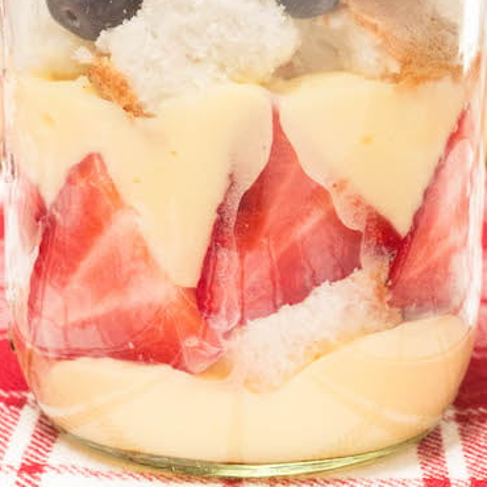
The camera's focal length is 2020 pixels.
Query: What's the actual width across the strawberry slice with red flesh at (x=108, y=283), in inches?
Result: Around 0.9 in.
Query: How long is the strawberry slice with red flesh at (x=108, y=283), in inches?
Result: Around 1.4 in.
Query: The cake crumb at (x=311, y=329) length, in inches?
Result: Around 1.1 in.
